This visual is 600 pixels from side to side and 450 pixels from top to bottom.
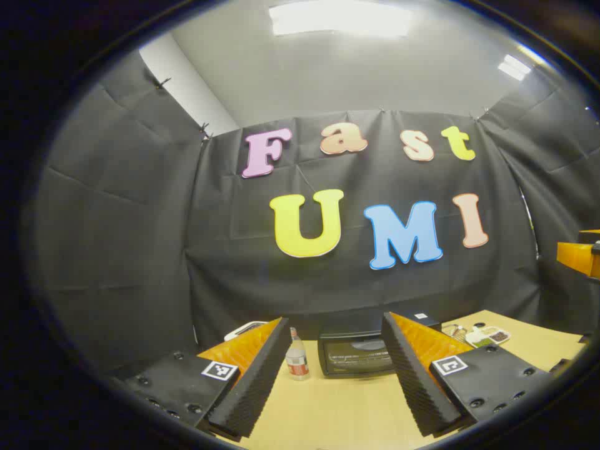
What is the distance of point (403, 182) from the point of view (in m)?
0.897

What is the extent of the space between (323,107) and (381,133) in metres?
1.262

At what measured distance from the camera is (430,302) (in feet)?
2.358

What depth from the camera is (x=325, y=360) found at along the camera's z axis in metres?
0.458

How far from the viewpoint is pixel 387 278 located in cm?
79.8

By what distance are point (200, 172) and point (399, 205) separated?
1159 mm

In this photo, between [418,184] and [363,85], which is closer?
[418,184]

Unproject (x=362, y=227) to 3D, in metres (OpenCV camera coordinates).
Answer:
(0.280, 0.014, 0.872)

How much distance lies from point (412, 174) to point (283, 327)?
104.6 cm

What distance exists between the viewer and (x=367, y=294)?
31.50 inches

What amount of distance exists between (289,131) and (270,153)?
0.669ft

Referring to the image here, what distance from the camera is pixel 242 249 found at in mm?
946

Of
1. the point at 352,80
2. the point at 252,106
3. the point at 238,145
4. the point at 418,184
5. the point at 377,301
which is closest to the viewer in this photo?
the point at 377,301

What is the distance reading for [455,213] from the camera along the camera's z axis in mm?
795

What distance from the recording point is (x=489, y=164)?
0.781 meters

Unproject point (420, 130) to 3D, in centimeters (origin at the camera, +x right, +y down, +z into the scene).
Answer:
(71.5, -67.5, 94.0)

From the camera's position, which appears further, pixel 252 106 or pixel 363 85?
pixel 252 106

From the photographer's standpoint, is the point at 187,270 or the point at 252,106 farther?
the point at 252,106

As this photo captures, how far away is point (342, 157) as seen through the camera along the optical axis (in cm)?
98.3

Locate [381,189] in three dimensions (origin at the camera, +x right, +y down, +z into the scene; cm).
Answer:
(39.6, -20.5, 91.1)

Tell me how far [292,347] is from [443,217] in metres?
0.923

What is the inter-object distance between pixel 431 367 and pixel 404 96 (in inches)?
91.43

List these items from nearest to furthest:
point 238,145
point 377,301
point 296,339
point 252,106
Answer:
point 296,339, point 377,301, point 238,145, point 252,106
